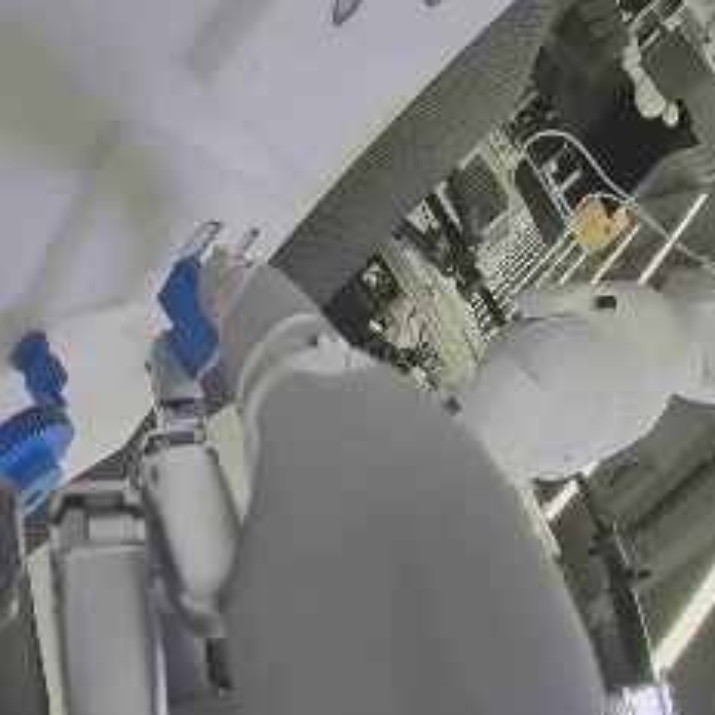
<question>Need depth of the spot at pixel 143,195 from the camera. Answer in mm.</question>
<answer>About 111 mm.</answer>
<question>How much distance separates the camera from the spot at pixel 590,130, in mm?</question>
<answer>About 3097 mm.</answer>
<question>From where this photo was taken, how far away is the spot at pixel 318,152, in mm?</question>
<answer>About 188 mm.</answer>
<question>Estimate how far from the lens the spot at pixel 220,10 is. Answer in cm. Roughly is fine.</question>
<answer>About 8 cm.</answer>
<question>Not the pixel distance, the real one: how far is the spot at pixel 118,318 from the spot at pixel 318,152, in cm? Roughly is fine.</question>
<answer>About 11 cm.</answer>
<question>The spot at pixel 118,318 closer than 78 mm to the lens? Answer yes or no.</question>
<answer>No.</answer>
